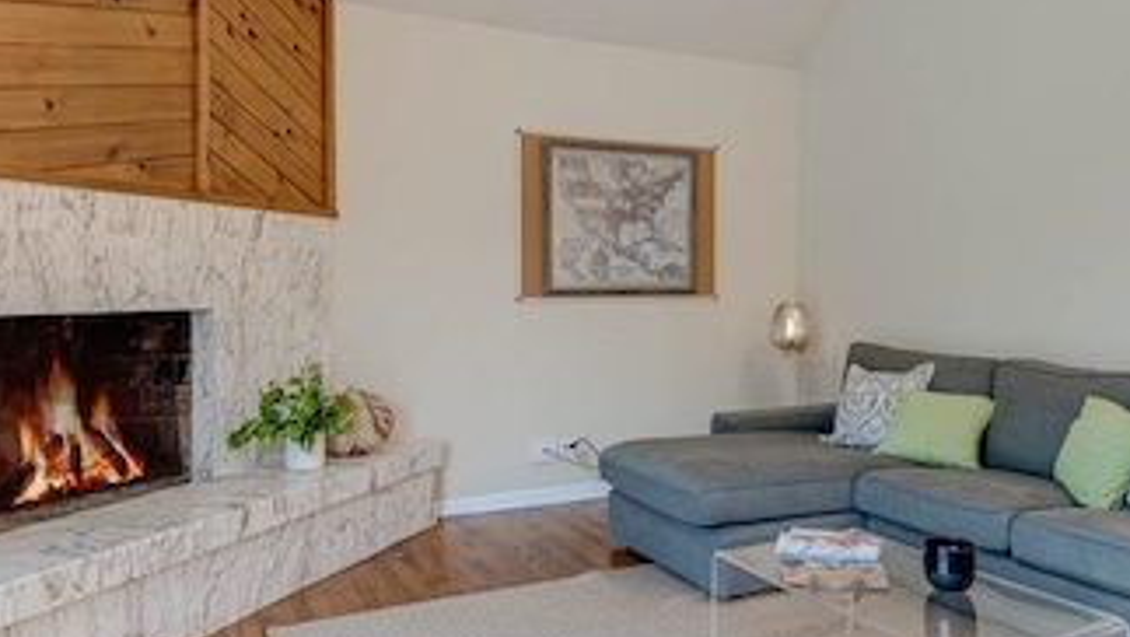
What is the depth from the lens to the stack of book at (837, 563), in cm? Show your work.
Edge pixels: (776, 557), (884, 561)
Real size across the view ≈ 30.5 cm
Size in the image = √((884 - 776)² + (561 - 557)²) = 108 px
Focal length ≈ 1020 px
Distance = focal length · real size / size in the image = 1020 · 30.5 / 108 = 288.1 cm
